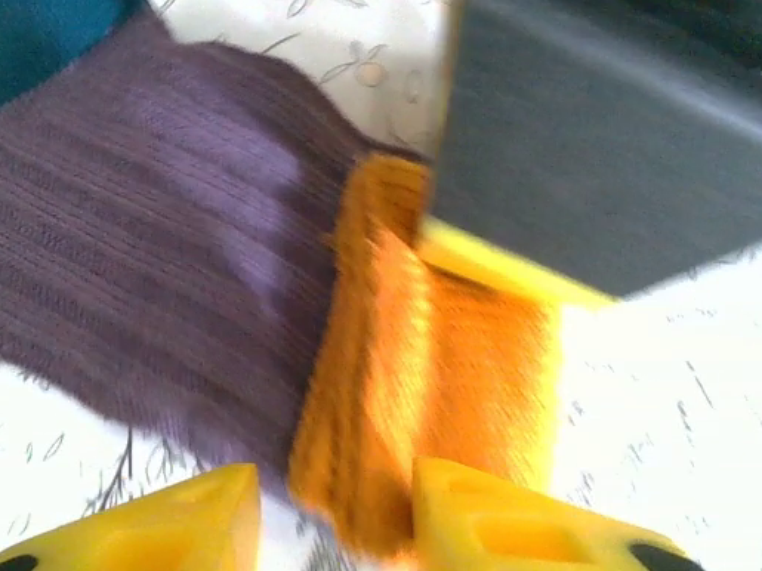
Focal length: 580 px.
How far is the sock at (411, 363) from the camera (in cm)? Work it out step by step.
Real size ≈ 4.4 cm
Edge pixels: (322, 346), (556, 392)
Size in the image = √((556 − 322)² + (392 − 346)²) = 238 px
Distance from the camera = focal length × real size ÷ size in the image = 580 × 4.4 ÷ 238 = 10.7 cm
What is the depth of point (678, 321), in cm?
13.7
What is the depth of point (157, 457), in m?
0.112
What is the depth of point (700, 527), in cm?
11.8
